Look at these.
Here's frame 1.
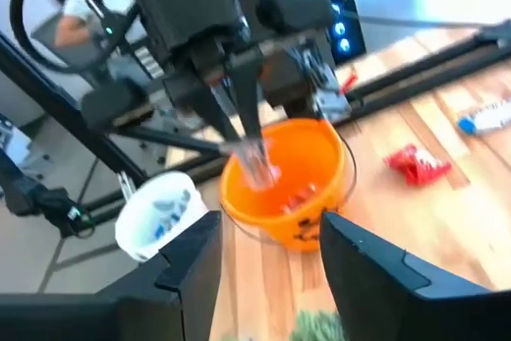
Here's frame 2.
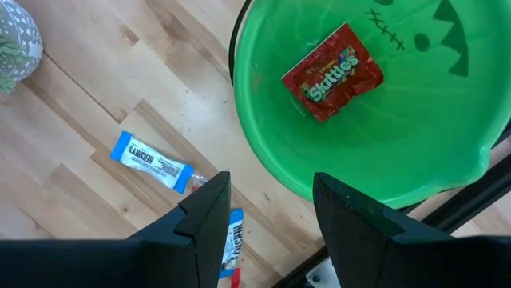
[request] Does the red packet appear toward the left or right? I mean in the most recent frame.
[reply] Right
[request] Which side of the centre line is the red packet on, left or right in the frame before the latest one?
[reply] Right
